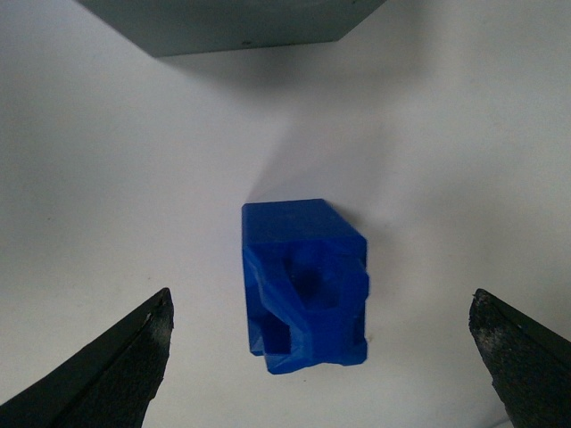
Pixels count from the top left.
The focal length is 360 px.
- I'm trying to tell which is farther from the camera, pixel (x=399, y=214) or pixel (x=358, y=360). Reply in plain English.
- My answer is pixel (x=399, y=214).
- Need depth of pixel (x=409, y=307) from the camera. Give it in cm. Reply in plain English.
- The camera is 22.8 centimeters from pixel (x=409, y=307).
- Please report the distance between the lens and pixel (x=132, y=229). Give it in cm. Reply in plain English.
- Maybe 18.6 centimeters.
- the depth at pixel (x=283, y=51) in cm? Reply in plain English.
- Looks like 17.4 centimeters.
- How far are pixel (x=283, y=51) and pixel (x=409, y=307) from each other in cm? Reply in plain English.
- I get 17.0 centimeters.
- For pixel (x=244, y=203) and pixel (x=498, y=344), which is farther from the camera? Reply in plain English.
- Farther: pixel (x=244, y=203)
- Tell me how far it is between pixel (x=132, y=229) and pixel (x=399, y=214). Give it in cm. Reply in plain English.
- That's roughly 14.9 centimeters.
